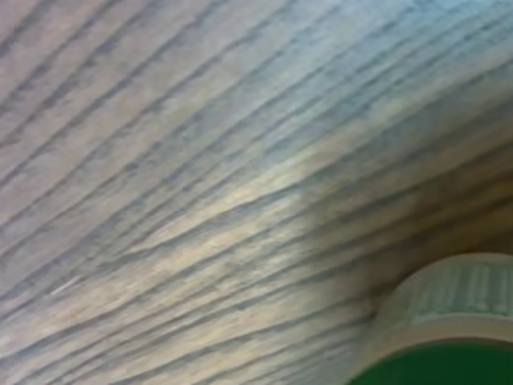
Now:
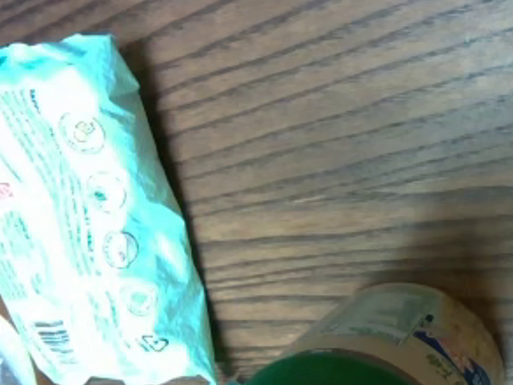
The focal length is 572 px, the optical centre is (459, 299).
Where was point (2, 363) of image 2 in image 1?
out of view
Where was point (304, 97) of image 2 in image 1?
[10, 182]
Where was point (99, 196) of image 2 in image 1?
out of view
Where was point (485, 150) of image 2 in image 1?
[209, 173]
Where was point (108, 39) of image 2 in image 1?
out of view
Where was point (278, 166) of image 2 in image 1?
[19, 262]
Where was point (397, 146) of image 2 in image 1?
[123, 200]
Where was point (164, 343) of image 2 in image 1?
out of view
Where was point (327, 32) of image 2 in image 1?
out of view
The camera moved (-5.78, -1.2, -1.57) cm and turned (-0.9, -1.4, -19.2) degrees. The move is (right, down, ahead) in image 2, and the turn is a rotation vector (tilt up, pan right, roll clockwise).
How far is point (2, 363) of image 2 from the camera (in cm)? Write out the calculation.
Match in image 1: out of view, so can't triangulate
Estimated depth ≈ 22.3 cm
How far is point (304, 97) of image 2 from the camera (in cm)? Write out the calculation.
Match in image 1: (10, 182)
Lens distortion: too large to triangulate
Estimated depth ≈ 18.0 cm
